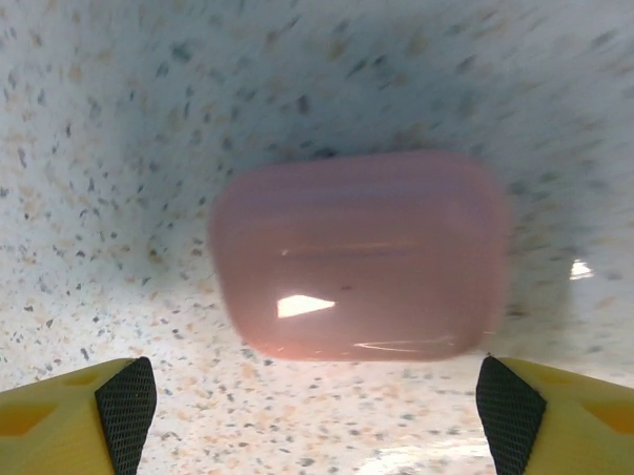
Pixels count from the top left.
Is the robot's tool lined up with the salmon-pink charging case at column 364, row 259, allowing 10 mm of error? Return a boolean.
False

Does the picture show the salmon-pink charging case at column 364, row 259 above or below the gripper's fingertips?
Above

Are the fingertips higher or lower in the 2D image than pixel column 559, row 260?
Lower

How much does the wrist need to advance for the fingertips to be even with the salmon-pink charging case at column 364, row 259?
1.4 cm

